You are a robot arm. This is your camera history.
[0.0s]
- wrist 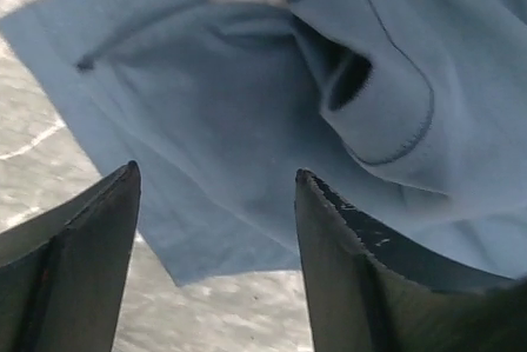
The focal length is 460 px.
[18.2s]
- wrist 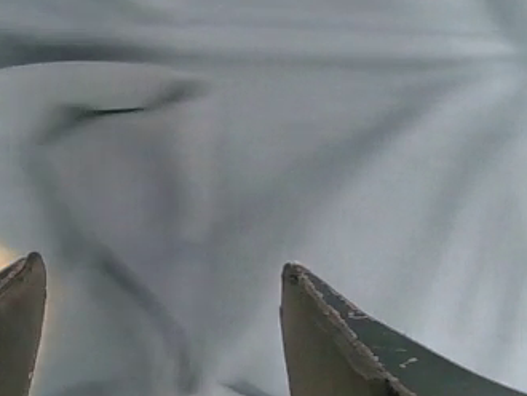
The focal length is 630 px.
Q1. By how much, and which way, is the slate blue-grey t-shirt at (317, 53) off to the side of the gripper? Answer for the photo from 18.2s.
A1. right: 5.6 cm

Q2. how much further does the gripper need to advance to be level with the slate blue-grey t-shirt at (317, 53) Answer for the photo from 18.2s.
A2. 12.0 cm

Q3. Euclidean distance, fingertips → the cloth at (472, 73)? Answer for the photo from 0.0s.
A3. 10.0 cm

